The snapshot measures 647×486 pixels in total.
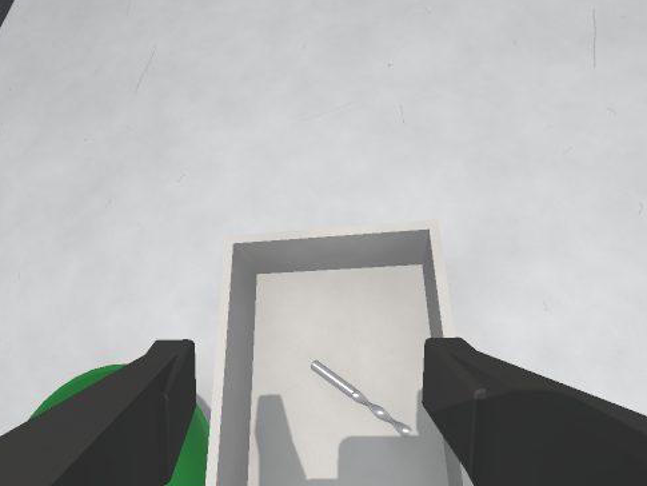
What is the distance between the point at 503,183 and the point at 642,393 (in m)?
0.133

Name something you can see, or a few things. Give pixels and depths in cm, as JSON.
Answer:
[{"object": "bin", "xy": [351, 331], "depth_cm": 26.0}]

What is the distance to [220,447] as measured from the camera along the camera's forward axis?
199 millimetres

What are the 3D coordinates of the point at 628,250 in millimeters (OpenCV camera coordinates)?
(171, 4, 264)

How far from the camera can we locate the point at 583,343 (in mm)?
246

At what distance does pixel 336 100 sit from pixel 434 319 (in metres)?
0.186

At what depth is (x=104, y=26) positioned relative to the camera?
412 millimetres

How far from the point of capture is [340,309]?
267mm

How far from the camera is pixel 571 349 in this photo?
0.807 feet

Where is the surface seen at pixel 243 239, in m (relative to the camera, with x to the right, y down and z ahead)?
(-0.044, -0.002, 0.238)

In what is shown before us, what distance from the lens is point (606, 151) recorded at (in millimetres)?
290

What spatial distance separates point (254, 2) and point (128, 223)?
0.234 meters

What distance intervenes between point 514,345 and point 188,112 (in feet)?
0.941

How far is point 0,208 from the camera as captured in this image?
0.337m

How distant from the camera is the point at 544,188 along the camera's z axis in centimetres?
28.5
